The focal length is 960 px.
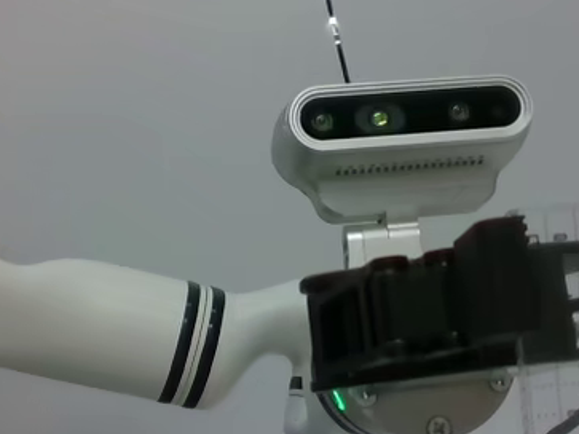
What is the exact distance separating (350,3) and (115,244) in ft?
0.906

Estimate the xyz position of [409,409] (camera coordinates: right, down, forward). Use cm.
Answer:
(4.7, 7.6, 37.9)

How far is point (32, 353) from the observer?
455mm

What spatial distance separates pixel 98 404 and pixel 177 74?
27.8 cm

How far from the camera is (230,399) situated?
79.7 centimetres

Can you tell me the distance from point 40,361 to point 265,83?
394mm

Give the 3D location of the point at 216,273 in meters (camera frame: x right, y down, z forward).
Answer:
(-0.060, 0.047, 0.798)

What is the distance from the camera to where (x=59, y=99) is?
0.800 metres

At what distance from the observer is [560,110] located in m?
0.788

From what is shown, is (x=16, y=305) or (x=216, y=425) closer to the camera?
(x=16, y=305)

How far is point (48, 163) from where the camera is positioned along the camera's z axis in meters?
0.800

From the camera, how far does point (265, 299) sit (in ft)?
1.598

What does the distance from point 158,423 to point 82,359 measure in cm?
35.7

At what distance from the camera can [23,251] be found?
0.798 metres

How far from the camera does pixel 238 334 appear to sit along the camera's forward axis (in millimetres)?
475

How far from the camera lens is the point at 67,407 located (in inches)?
31.56

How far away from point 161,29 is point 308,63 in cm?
12.3

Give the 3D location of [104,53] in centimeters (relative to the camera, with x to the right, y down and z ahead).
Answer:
(-15.1, -13.4, 79.9)

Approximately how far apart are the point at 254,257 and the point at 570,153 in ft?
0.900

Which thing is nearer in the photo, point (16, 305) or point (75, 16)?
point (16, 305)
